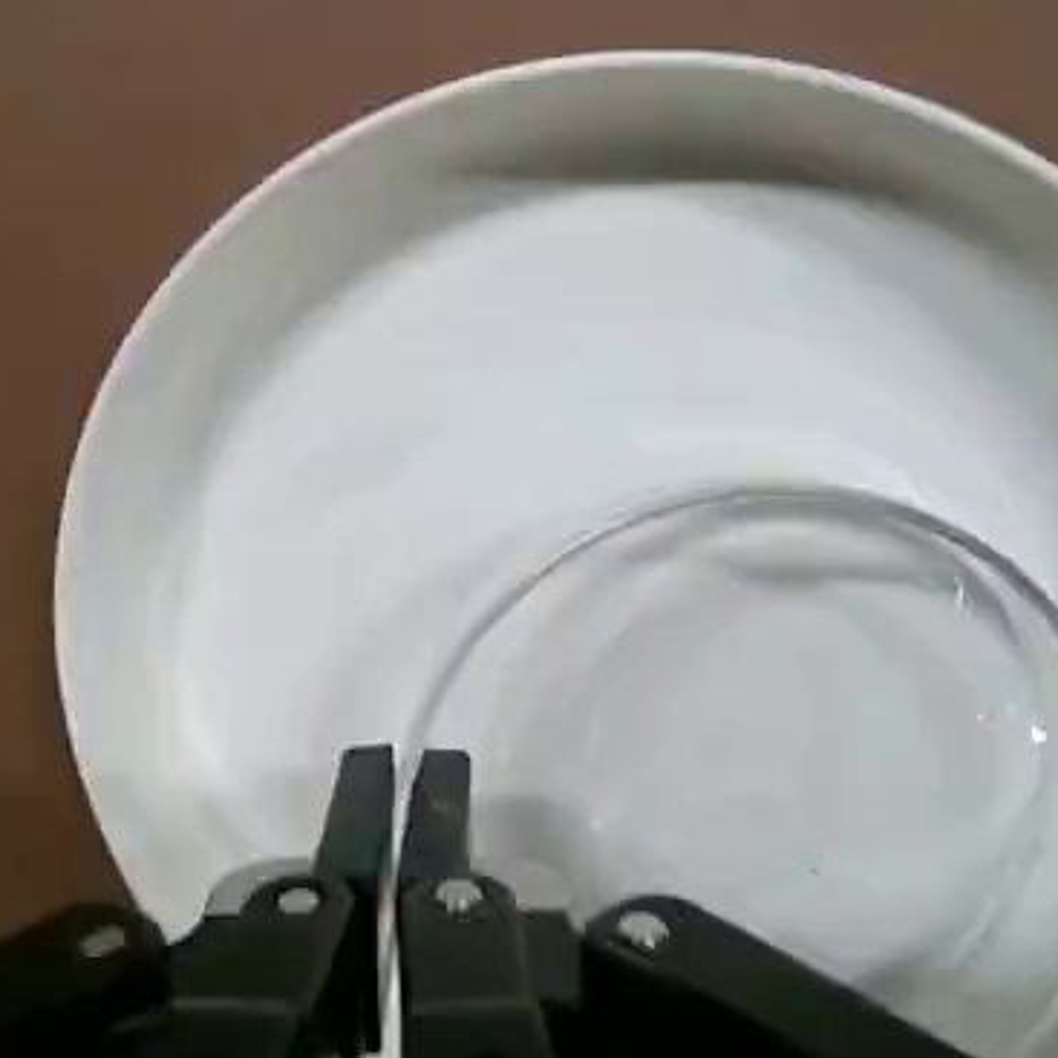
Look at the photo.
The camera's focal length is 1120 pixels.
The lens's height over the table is 17 centimetres.
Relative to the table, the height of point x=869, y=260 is 0 centimetres.
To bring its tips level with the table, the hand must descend 3 centimetres.
